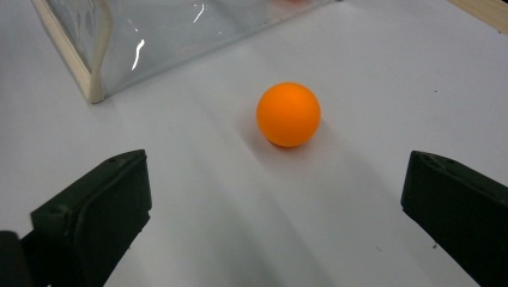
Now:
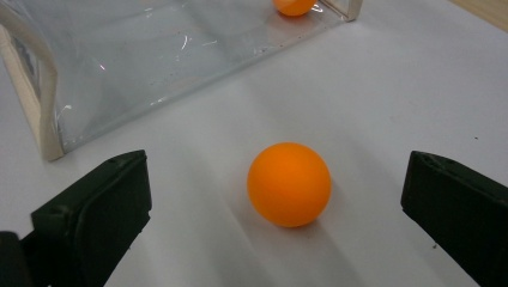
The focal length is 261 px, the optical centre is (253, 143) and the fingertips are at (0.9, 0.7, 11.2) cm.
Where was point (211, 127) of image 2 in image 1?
[224, 80]
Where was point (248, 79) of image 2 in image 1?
[253, 45]
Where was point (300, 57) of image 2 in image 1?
[296, 29]
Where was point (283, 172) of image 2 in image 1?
[285, 99]
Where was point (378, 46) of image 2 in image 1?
[361, 21]
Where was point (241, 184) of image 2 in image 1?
[250, 115]
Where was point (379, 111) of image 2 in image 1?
[360, 71]
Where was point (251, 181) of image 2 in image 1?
[259, 109]
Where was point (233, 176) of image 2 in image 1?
[242, 111]
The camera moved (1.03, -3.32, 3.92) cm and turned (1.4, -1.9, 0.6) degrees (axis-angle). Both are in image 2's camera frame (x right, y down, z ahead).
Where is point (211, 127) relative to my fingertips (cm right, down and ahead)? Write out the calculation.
In image 1: (224, 80)
Lens distortion: small
With the camera's turn undone = (224, 80) rotated by (-1.4, 1.9, -0.6) degrees = (232, 87)
Shift in y = 87 - 127 = -40 px
Pixels from centre = 87 - 143 = -56 px
Depth = (focal length × move down - pixels from centre × move ahead) / shift = (261 × (-3.32) - (-56) × 3.92) / (-40) = (-866.52 - (-219.52)) / (-40) = -647 / (-40) = 16.2 cm
Right of the camera = (x - centre x) × depth / focal length = (211 - 253) × 16.2 / 261 = -2.6 cm
Down from the camera = (y - centre y) × depth / focal length = (127 - 143) × 16.2 / 261 = -1.0 cm
From the fingertips = (right, down, depth) - fingertips = (-2.6, -1.0, 16.2) - (0.9, 0.7, 11.2) = (-3.5, -1.7, 5.0) cm
Between the fingers? no
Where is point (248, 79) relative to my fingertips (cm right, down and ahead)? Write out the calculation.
In image 1: (253, 45)
Lens distortion: small
With the camera's turn undone = (253, 45) rotated by (-1.4, 1.9, -0.6) degrees = (261, 52)
Shift in y = 52 - 79 = -27 px
Pixels from centre = 52 - 143 = -91 px
Depth = (focal length × move down - pixels from centre × move ahead) / shift = (261 × (-3.32) - (-91) × 3.92) / (-27) = (-866.52 - (-356.72)) / (-27) = -509.8 / (-27) = 18.9 cm
Right of the camera = (x - centre x) × depth / focal length = (248 - 253) × 18.9 / 261 = -0.4 cm
Down from the camera = (y - centre y) × depth / focal length = (79 - 143) × 18.9 / 261 = -4.6 cm
From the fingertips = (right, down, depth) - fingertips = (-0.4, -4.6, 18.9) - (0.9, 0.7, 11.2) = (-1.3, -5.3, 7.7) cm
Between the fingers? no
